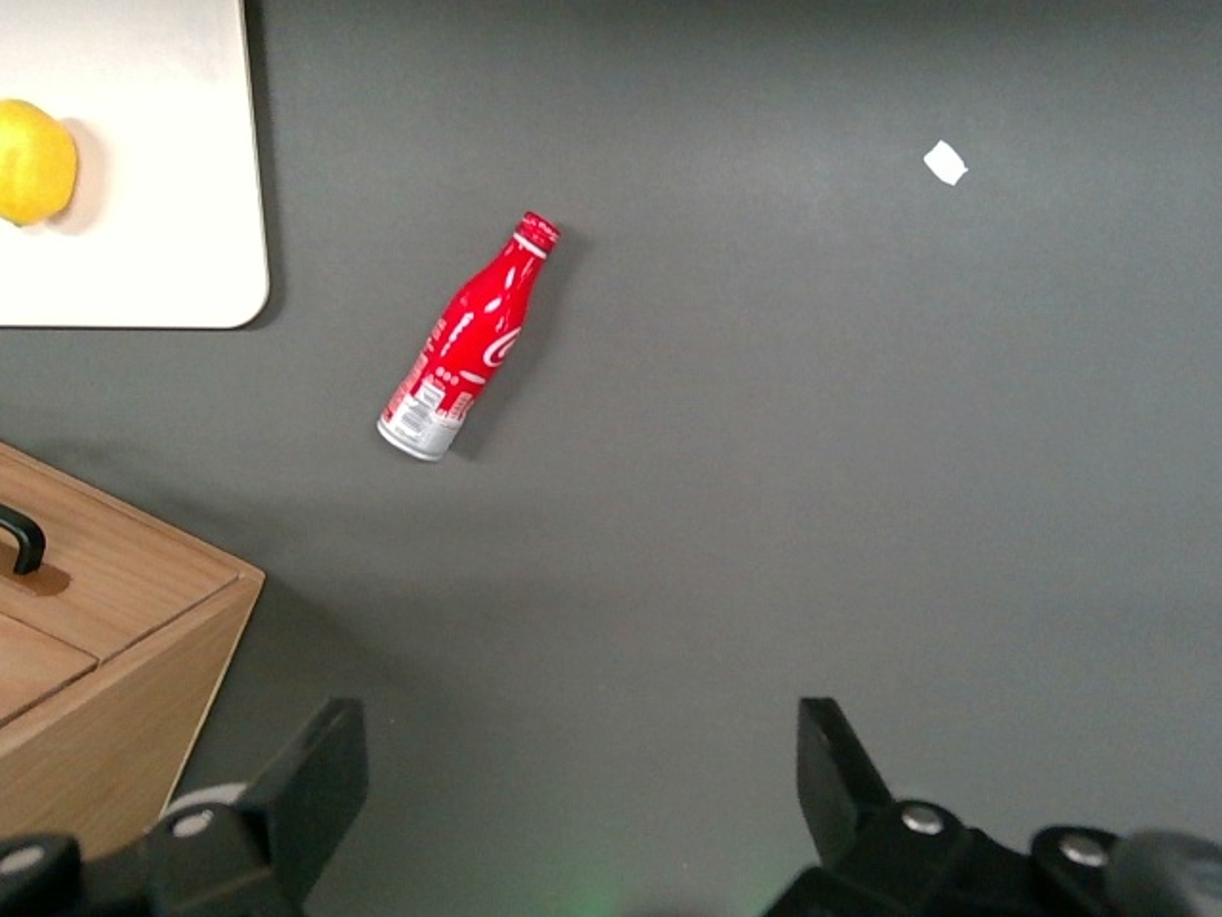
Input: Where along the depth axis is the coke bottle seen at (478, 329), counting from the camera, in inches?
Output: about 19.7 in
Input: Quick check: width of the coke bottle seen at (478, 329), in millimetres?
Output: about 52 mm
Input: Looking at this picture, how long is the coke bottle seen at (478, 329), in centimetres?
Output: about 18.4 cm
